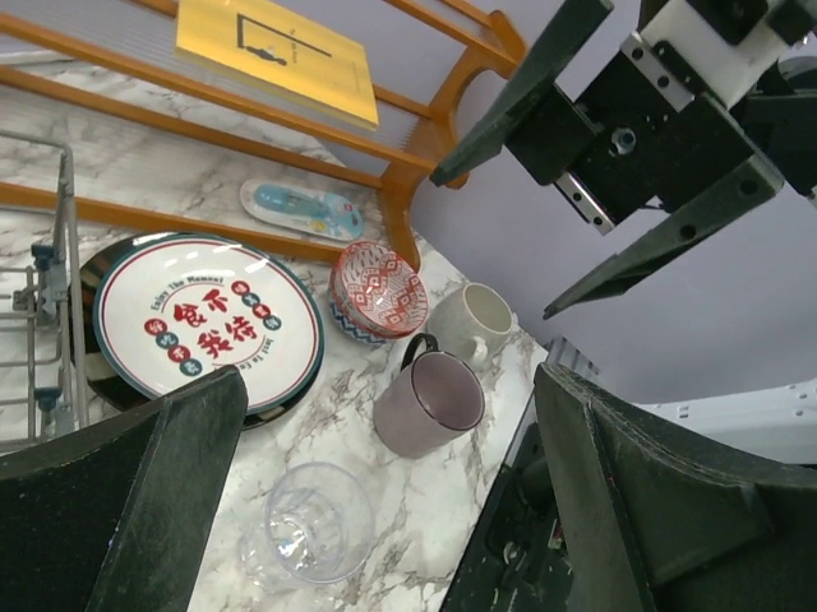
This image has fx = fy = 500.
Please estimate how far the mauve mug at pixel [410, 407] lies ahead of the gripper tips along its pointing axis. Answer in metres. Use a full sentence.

The remaining forward travel before the fingers are even with the mauve mug at pixel [410, 407] is 0.155 m.

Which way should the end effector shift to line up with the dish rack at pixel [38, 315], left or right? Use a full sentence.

Compared with the jaws, the dish rack at pixel [38, 315] is off to the left.

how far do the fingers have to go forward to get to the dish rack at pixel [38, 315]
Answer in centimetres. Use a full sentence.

Moving straight along its axis, the tool tip reaches the level of the dish rack at pixel [38, 315] after 16.0 cm.

